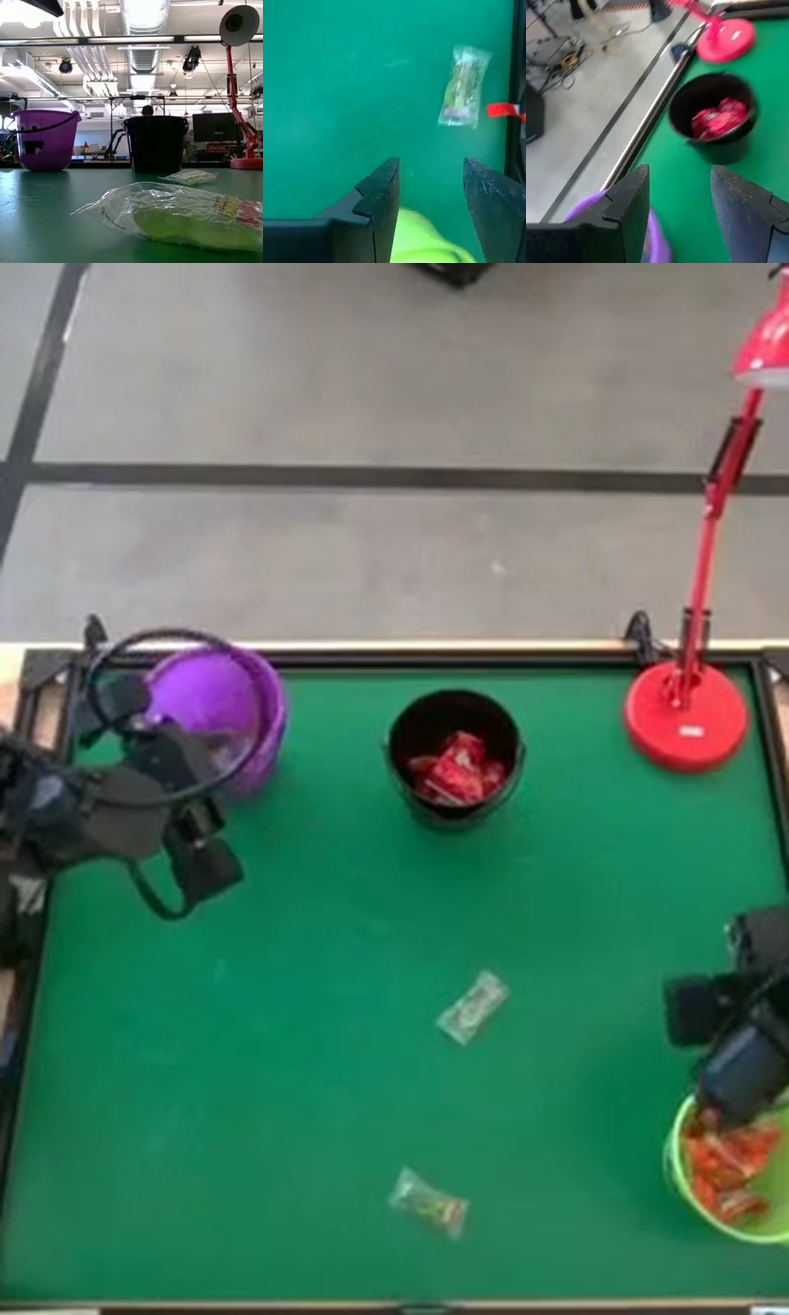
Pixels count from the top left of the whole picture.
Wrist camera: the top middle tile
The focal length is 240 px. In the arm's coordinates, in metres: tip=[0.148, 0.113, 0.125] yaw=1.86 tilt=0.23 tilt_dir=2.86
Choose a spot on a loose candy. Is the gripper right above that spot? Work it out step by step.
Loose candy: at (461, 96)
Spot straight below the gripper: (410, 126)
Error right in the picture ~ 0.052 m
Error up in the picture ~ 0.030 m
Picture right, in the arm's axes = (cos(yaw), sin(yaw)) = (cos(1.86), sin(1.86)) = (-0.285, 0.958)
Picture up, in the arm's axes = (-sin(yaw), cos(yaw)) = (-0.958, -0.285)
Move = error right * picture right + error up * picture up = 0.052 * (-0.285, 0.958) + 0.030 * (-0.958, -0.285) = (-0.044, 0.041) m
Goal = tip + move = (0.148, 0.113) + (-0.044, 0.041) = (0.104, 0.154) m
Distance to move = sqrt((-0.044)**2 + 0.041**2) = 0.060 m
Lined up (within 0.02 m)? 0.060 >= 0.02, so no
